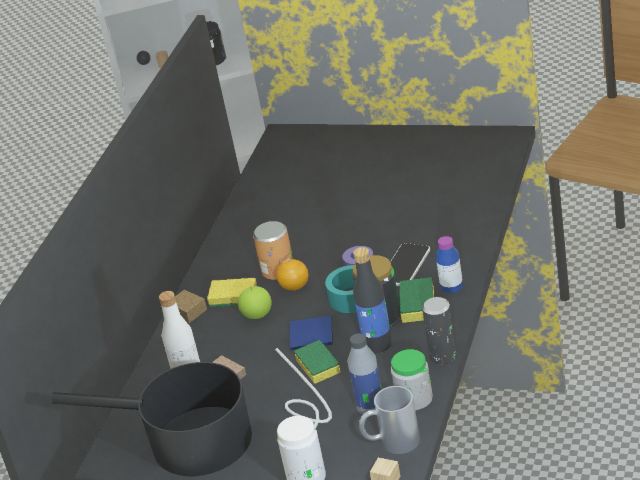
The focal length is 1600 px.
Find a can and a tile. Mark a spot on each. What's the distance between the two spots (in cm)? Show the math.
Can: at (272, 247), depth: about 343.0 cm
Tile: at (310, 332), depth: about 330.2 cm
Offset across the image: about 19.3 cm
Depth offset = 343.0 - 330.2 = 12.8 cm
Total distance = sqrt(offset across the image^2 + depth offset^2) = sqrt(19.3^2 + 12.8^2) = 23.2 cm
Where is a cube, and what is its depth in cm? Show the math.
Position in the image: (385, 470)
Edges: (372, 469), (398, 469)
Apparent span = 398 - 372 = 26 px
True span: about 4.7 cm
Distance from the camera = focal length * true span / apparent span = 1600 * 4.7 / 26 = 289.2 cm
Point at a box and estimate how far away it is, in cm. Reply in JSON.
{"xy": [190, 305], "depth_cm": 340.7}
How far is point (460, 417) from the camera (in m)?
4.287
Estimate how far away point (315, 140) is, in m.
3.935
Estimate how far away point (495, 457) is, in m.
4.140
